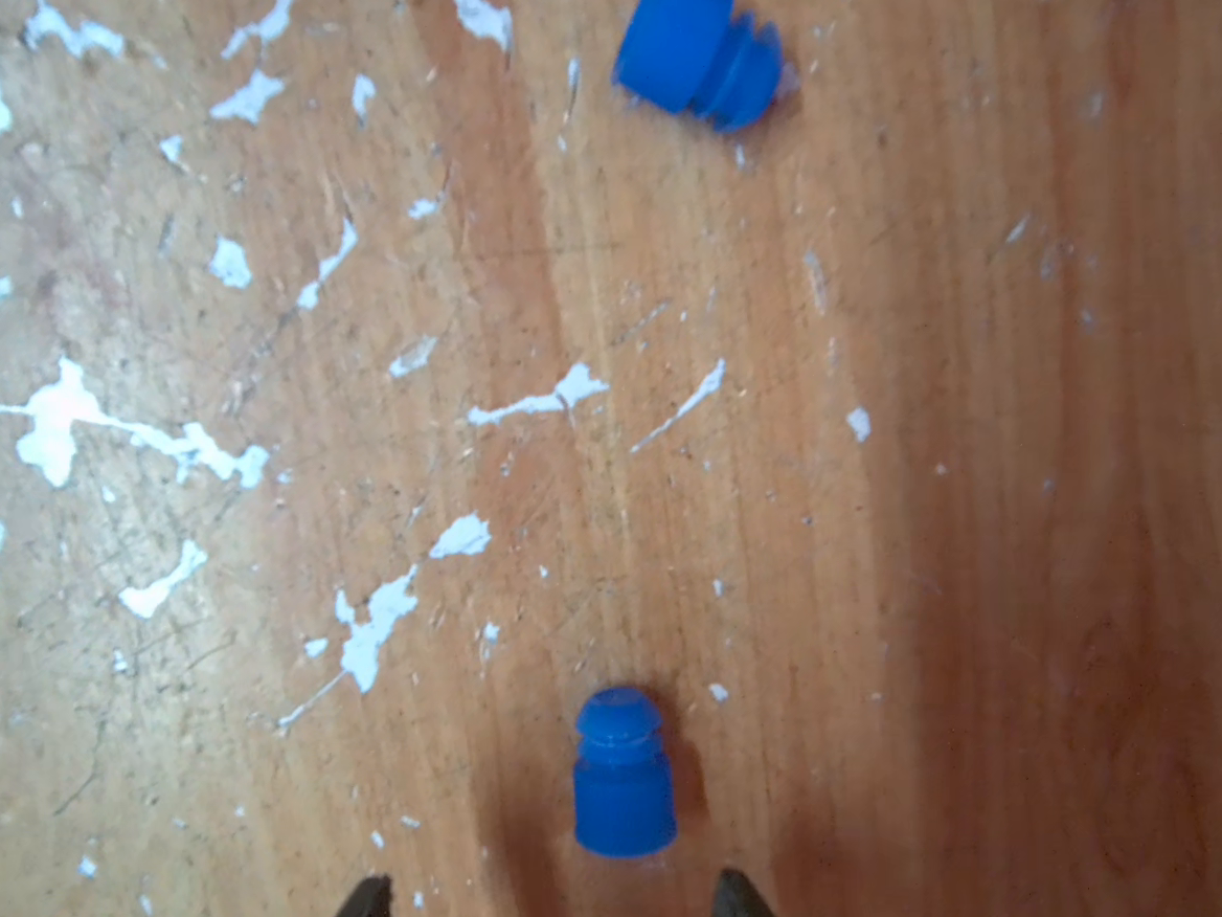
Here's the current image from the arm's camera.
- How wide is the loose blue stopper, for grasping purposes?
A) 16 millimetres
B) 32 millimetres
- A) 16 millimetres
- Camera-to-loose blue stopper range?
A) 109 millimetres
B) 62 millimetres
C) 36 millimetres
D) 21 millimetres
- A) 109 millimetres
